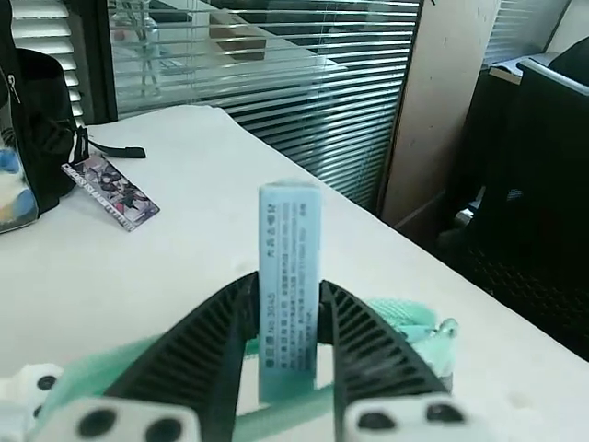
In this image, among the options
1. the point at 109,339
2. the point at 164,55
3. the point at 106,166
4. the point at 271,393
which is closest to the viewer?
the point at 271,393

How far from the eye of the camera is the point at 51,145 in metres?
0.42

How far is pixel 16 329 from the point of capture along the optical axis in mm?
340

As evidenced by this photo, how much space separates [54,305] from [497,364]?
16.29 inches

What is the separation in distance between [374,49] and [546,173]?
1.836ft

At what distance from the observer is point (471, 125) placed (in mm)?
1588

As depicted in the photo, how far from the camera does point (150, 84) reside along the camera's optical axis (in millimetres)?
699

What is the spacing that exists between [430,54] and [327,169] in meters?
0.41

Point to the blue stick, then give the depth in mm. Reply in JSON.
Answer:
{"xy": [290, 239], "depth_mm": 122}

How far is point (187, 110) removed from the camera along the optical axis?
2.353ft

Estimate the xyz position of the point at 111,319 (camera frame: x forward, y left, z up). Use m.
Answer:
(0.366, 0.168, -0.086)

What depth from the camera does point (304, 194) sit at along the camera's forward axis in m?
0.12

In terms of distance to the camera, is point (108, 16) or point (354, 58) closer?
point (108, 16)

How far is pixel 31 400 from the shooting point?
13.3 cm

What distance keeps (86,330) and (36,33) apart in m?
0.42

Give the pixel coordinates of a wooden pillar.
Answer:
[442, 102]

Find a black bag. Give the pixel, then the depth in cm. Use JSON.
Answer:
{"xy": [32, 121], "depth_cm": 40.1}

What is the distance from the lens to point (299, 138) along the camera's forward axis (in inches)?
41.38

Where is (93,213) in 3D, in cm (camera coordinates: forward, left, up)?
(46.8, 23.6, 0.9)

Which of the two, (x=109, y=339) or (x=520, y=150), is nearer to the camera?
(x=109, y=339)
